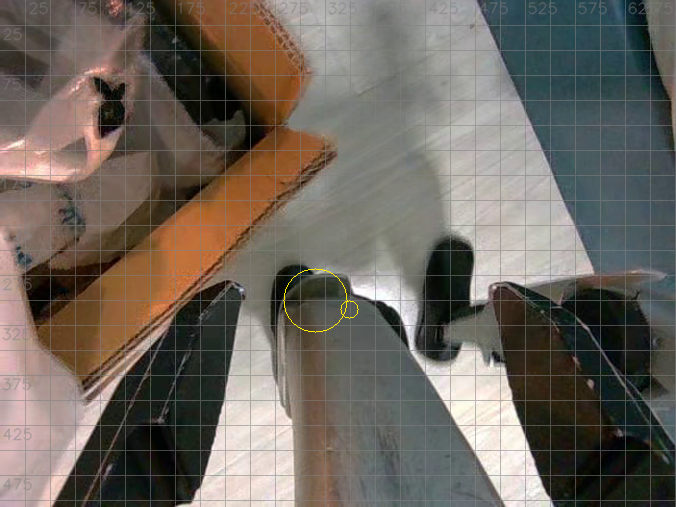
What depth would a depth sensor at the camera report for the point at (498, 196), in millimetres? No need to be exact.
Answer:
658
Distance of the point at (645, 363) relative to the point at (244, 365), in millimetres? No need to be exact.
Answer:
484
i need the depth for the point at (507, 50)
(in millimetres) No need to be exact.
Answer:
653
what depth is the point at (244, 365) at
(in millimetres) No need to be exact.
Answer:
617
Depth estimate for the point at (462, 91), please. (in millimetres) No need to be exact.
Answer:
638
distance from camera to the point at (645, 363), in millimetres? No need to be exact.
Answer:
287
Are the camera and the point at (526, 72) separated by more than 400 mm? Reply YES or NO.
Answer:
YES
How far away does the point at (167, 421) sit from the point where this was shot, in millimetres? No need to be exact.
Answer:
68
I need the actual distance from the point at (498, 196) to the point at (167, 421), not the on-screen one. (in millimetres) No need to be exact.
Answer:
657
